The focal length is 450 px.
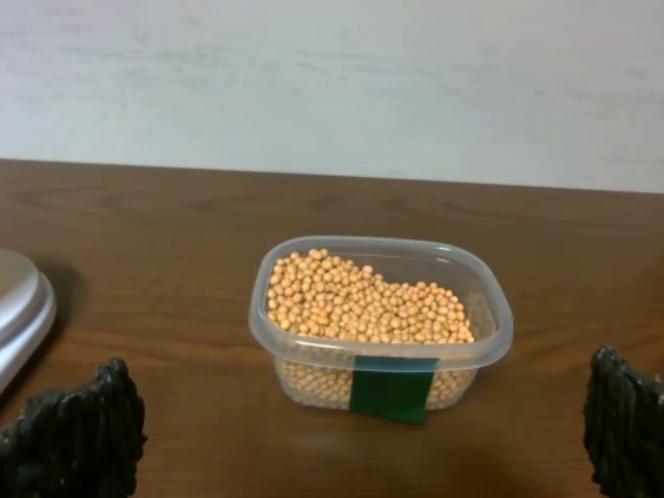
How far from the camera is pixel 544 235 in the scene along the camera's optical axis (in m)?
0.51

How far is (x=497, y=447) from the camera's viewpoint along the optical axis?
0.899ft

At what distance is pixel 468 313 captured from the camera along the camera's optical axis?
1.039 ft

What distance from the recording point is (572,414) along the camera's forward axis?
0.30 m

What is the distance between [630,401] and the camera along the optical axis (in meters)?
0.07

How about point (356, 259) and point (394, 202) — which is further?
point (394, 202)

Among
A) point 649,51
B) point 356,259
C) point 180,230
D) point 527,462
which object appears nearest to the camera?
point 527,462

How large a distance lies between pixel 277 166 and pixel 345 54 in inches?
6.67

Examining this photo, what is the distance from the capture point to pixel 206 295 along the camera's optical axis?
389 mm

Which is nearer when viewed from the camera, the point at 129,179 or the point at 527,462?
the point at 527,462

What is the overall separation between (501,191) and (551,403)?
367 millimetres

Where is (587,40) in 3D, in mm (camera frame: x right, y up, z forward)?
(312, 255, 528)

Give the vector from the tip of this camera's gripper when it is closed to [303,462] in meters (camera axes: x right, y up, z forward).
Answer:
(-0.021, -0.090, 0.167)

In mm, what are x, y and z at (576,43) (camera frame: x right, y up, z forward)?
(299, 252, 530)

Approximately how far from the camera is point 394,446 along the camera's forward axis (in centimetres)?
27.3

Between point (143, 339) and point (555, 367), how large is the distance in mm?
312

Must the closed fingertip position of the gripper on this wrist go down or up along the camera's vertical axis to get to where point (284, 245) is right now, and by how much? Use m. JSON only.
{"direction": "up", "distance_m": 0.037}

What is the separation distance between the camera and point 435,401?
0.926ft

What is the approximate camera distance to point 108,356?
326 millimetres

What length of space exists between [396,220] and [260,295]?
0.919ft

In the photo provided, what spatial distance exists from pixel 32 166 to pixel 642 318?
72.5 cm

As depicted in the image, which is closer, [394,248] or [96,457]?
[96,457]

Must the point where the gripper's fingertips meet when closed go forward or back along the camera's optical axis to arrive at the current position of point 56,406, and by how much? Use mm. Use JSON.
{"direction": "back", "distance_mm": 17}

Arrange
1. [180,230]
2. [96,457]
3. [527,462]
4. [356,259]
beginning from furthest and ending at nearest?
1. [180,230]
2. [356,259]
3. [527,462]
4. [96,457]

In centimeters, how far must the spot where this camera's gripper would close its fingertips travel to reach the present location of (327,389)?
18.6

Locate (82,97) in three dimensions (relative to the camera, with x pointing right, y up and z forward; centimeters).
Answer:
(-30.8, 18.8, 56.6)

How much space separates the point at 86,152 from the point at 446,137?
0.48m
